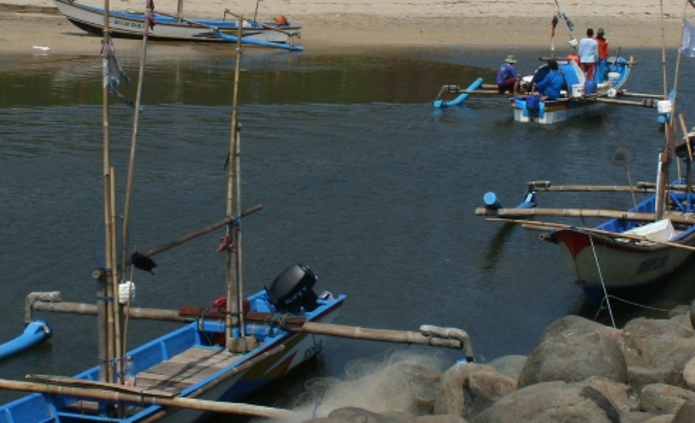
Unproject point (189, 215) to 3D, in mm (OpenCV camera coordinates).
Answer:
(-2423, 42, 20562)

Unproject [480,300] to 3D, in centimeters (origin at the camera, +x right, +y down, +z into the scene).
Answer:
(174, 116, 1717)

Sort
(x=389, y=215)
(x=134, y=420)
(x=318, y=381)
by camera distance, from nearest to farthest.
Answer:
(x=134, y=420) < (x=318, y=381) < (x=389, y=215)

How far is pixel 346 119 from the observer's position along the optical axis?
28.7 m

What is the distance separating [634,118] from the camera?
31.3 m

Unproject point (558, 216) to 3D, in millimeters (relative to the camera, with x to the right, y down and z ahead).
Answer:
(3387, 85, 20966)

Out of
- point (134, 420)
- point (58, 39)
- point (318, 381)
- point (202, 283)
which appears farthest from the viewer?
point (58, 39)

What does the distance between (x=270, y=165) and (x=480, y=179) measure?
383 centimetres

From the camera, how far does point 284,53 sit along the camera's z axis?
37.5 metres

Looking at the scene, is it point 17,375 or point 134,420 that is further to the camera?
point 17,375

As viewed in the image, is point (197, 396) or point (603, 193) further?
point (603, 193)

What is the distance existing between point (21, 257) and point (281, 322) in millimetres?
5886

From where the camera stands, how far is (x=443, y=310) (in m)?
16.7

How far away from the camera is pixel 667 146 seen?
1813 cm

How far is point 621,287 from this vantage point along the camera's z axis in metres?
16.9

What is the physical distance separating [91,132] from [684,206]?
40.4ft

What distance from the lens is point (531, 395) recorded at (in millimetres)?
9979

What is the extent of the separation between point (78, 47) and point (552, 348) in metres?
26.1

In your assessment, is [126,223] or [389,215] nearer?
[126,223]

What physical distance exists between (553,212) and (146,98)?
15.4m

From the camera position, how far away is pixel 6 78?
103ft

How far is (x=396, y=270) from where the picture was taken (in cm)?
1816

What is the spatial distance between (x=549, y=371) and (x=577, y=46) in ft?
72.4
